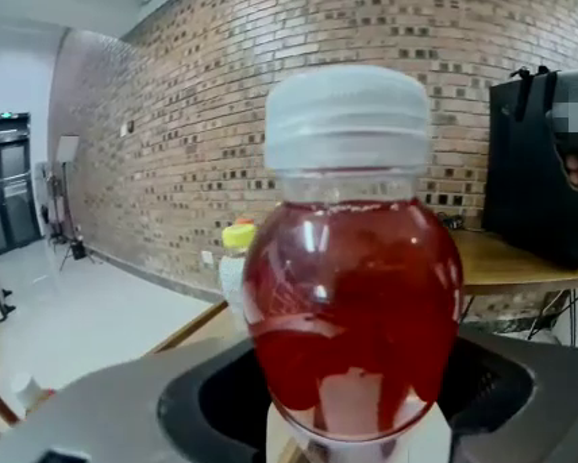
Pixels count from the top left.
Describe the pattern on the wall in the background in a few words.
Tan bricks with scattered dark ones
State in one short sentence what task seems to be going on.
A gripper seems to be picking up or holding a bottle.
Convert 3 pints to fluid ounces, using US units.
3 US pints is 48 US fluid ounces.
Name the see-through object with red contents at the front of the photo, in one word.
Bottle
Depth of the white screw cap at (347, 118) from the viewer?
About 5.3cm
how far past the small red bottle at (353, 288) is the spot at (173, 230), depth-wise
About 150.9cm
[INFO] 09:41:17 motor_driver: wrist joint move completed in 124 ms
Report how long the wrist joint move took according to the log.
The wrist joint move took 124 ms.
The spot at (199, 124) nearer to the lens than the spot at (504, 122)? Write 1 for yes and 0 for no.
0
